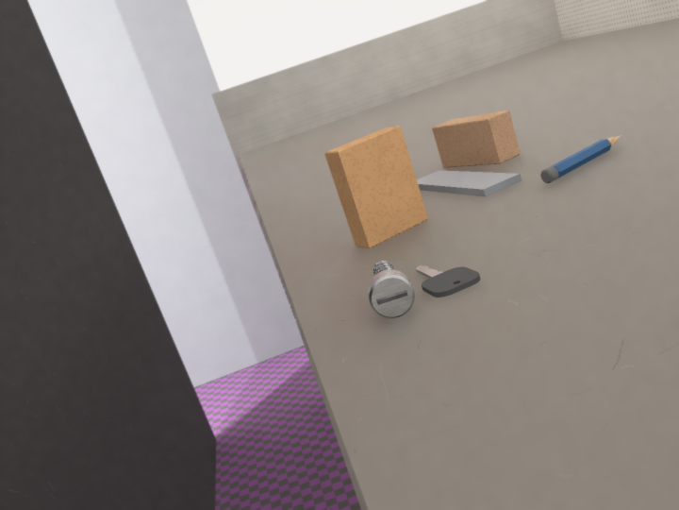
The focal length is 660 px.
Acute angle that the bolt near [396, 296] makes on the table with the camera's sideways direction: 88°
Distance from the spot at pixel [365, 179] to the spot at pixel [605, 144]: 7.5 inches
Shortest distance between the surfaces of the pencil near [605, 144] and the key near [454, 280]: 5.7 inches
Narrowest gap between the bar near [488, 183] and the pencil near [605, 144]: 1.1 inches
